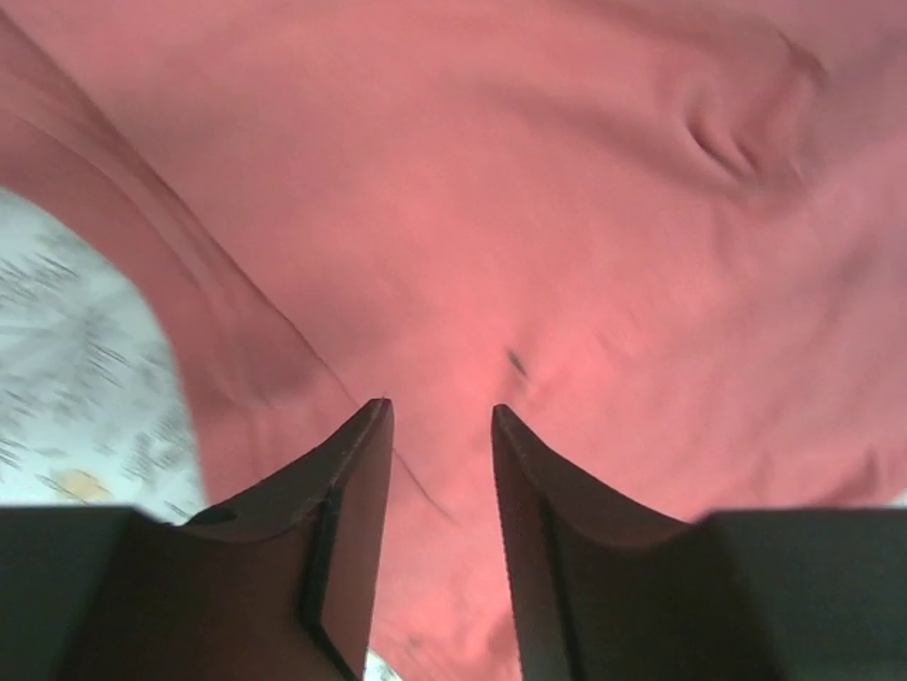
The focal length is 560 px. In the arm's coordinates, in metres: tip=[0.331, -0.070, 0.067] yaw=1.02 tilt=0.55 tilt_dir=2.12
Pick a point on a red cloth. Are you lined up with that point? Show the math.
Red cloth: pixel (612, 219)
Spot straight below the gripper: (400, 342)
Error right in the picture ~ 0.078 m
Error up in the picture ~ 0.040 m
Picture right, in the arm's axes = (cos(yaw), sin(yaw)) = (cos(1.02), sin(1.02)) = (0.523, 0.852)
Picture up, in the arm's axes = (-sin(yaw), cos(yaw)) = (-0.852, 0.523)
Move = error right * picture right + error up * picture up = 0.078 * (0.523, 0.852) + 0.040 * (-0.852, 0.523) = (0.007, 0.087) m
New position = tip + move = (0.331, -0.070) + (0.007, 0.087) = (0.338, 0.017) m
Distance to move = sqrt(0.007**2 + 0.087**2) = 0.087 m
Lined up (within 0.02 m)? 0.087 >= 0.02, so no
